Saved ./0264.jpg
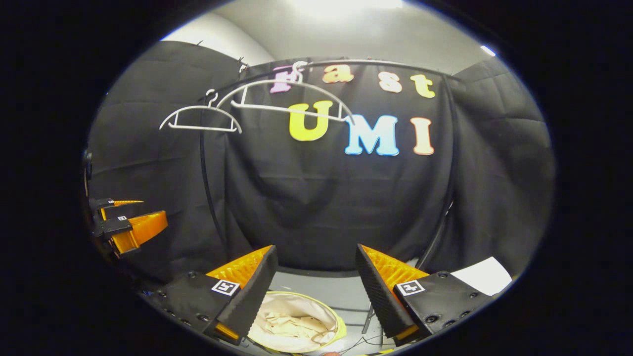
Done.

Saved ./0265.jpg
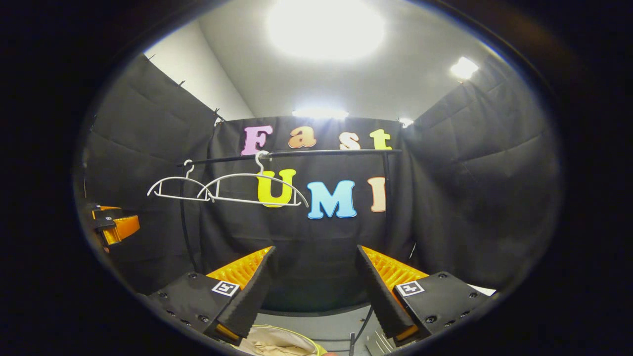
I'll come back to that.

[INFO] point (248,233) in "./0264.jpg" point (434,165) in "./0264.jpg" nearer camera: Point (434,165) in "./0264.jpg".
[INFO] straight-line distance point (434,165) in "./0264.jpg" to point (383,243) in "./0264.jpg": 75.6 centimetres.
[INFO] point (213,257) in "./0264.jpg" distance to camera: 92.0 centimetres.
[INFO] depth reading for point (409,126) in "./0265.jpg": 112.0 centimetres.
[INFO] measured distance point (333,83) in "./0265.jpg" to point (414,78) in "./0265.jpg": 139.7 centimetres.
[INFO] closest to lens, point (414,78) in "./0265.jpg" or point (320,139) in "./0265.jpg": Point (320,139) in "./0265.jpg".
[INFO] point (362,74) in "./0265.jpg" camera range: 186.4 centimetres.
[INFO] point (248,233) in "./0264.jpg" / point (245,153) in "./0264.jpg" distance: 68.8 centimetres.
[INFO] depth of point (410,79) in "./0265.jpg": 173.4 centimetres.
